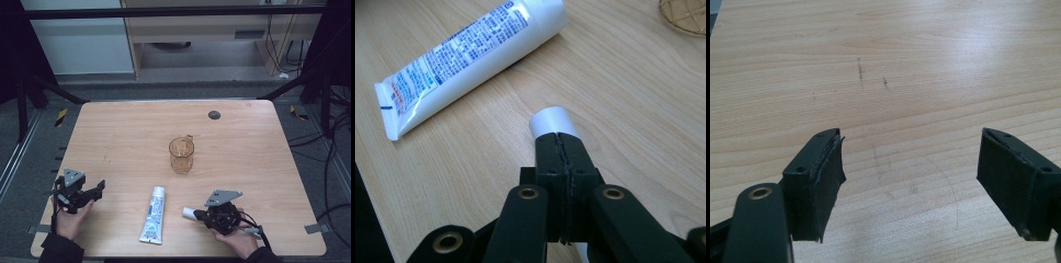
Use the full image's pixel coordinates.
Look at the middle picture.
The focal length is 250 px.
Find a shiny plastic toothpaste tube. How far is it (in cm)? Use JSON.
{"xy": [466, 59], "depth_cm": 17.2}
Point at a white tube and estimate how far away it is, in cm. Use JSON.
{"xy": [553, 121], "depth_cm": 13.4}
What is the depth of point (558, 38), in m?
0.208
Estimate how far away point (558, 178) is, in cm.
7.5
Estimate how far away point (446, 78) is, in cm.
17.2
